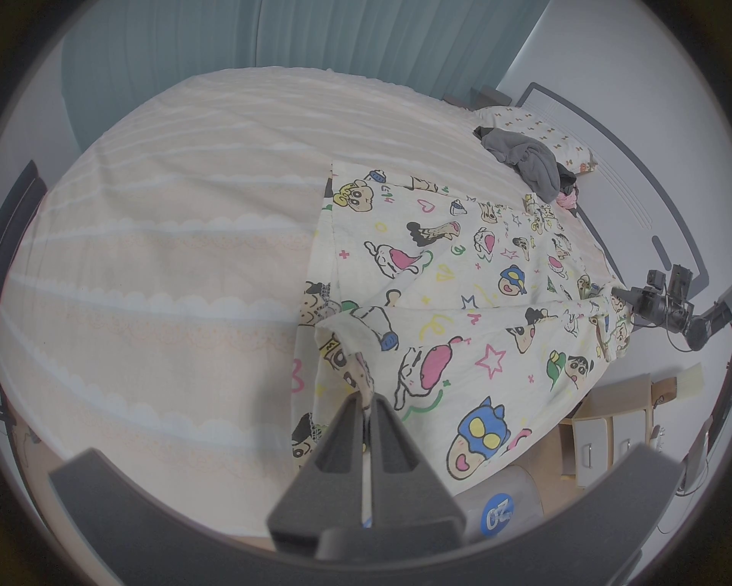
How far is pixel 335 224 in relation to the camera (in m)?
0.163

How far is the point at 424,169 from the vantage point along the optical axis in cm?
25.8

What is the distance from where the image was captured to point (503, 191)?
1.066ft

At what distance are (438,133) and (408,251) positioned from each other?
0.445m

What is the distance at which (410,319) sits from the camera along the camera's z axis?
0.121 metres

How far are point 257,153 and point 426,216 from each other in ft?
0.729

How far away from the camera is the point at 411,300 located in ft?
0.473

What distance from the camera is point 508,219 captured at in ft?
0.862

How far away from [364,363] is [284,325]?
58 mm

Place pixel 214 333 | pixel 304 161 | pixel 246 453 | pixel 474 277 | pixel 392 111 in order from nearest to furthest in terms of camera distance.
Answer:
1. pixel 246 453
2. pixel 214 333
3. pixel 474 277
4. pixel 304 161
5. pixel 392 111

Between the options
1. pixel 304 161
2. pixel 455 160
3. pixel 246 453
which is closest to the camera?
pixel 246 453

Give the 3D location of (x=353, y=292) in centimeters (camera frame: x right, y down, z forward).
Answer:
(-0.7, 0.0, 13.5)

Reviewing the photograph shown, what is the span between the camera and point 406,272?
152mm

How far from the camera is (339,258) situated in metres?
0.146

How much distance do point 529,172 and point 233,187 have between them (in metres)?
0.730

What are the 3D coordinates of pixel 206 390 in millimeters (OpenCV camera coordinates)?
(-95, 58, 91)

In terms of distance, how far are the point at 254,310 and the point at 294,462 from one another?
3.81 inches

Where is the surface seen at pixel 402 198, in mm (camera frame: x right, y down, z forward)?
(41, -104, 205)

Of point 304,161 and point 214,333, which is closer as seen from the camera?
point 214,333

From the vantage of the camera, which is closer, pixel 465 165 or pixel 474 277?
pixel 474 277

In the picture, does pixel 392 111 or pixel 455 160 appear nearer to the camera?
pixel 455 160

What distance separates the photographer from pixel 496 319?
137mm

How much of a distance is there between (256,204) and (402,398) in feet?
0.636
